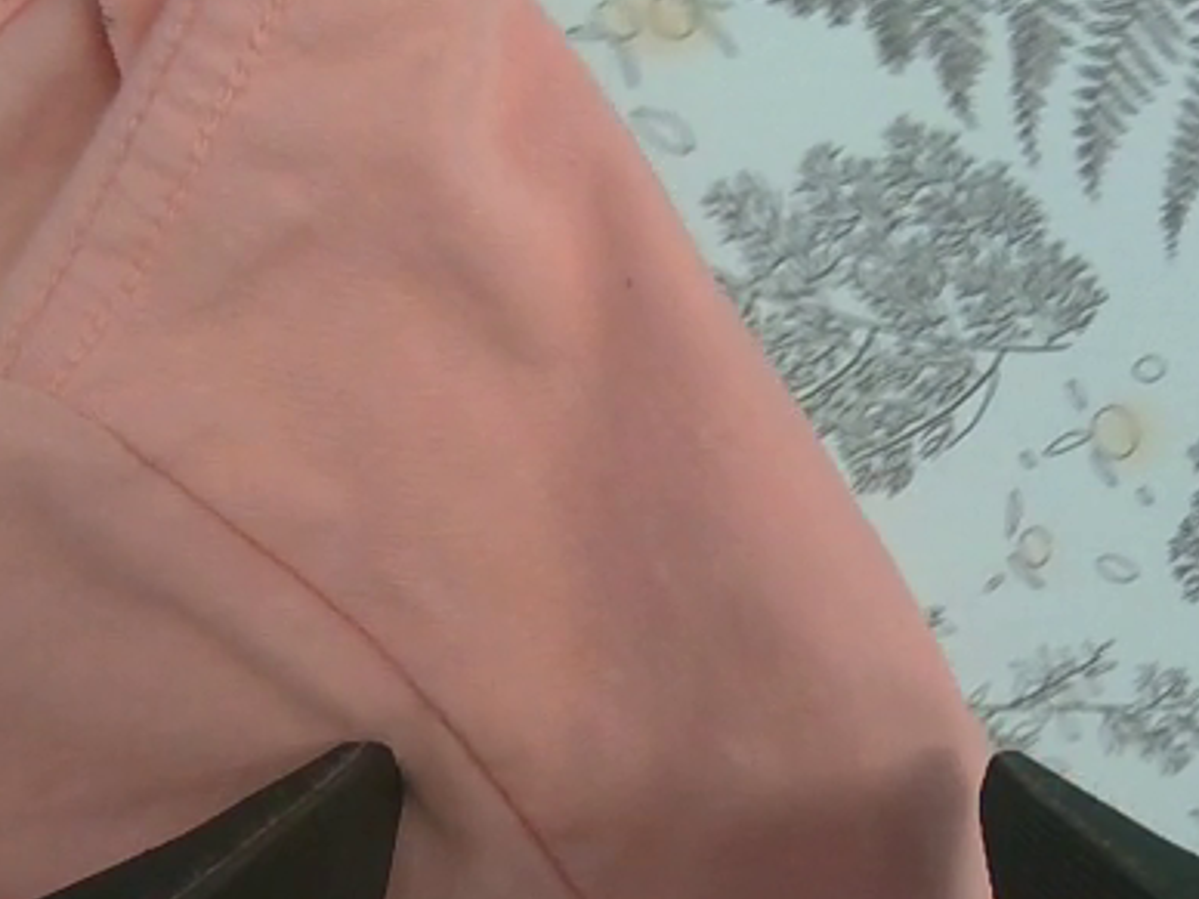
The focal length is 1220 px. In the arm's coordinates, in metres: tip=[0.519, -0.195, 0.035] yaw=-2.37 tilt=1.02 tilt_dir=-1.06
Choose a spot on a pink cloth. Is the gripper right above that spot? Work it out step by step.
Pink cloth: pixel (242, 378)
Where the gripper would land: (647, 773)
Error right in the picture ≈ -0.052 m
Error up in the picture ≈ 0.046 m
Picture right, in the arm's axes = (cos(yaw), sin(yaw)) = (cos(-2.37), sin(-2.37)) = (-0.717, -0.697)
Picture up, in the arm's axes = (-sin(yaw), cos(yaw)) = (0.697, -0.717)
Move = error right × picture right + error up × picture up = -0.052 × (-0.717, -0.697) + 0.046 × (0.697, -0.717) = (0.069, 0.003) m
New position = tip + move = (0.519, -0.195) + (0.069, 0.003) = (0.588, -0.192) m
Distance to move = √(0.069² + 0.003²) = 0.069 m
Lined up (within 0.02 m)? 0.069 ≥ 0.02, so no
